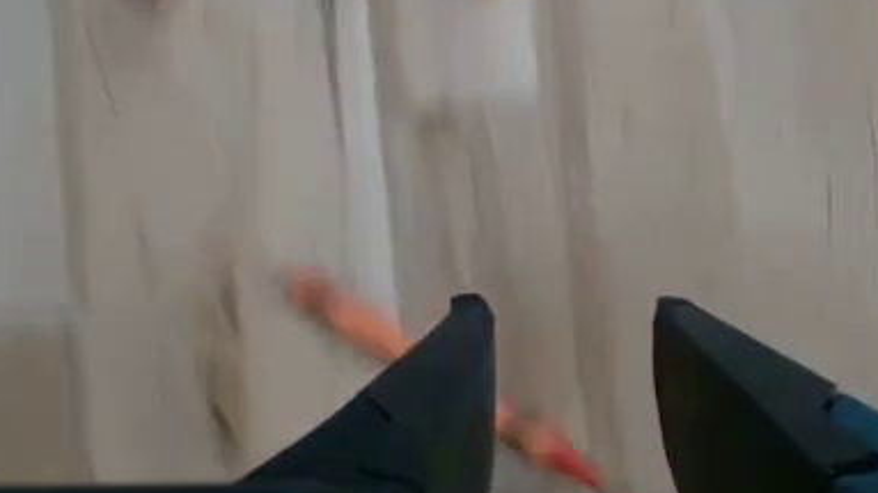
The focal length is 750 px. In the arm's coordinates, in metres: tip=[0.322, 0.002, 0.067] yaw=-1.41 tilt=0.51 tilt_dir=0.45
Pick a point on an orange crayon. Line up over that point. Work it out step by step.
Orange crayon: pixel (358, 324)
Spot straight below the gripper: (605, 314)
Gap right in the image ≈ -0.063 m
Gap up in the image ≈ -0.003 m
Image right, in the arm's axes = (cos(yaw), sin(yaw)) = (cos(-1.41), sin(-1.41)) = (0.160, -0.987)
Image up, in the arm's axes = (-sin(yaw), cos(yaw)) = (0.987, 0.160)
Move = gap right * image right + gap up * image up = -0.063 * (0.160, -0.987) + (-0.003) * (0.987, 0.160) = (-0.013, 0.062) m
Goal = tip + move = (0.322, 0.002) + (-0.013, 0.062) = (0.309, 0.064) m
Distance to move = sqrt((-0.013)^2 + 0.062^2) = 0.063 m
Lined up before moving (within 0.02 m)? 0.063 >= 0.02, so no
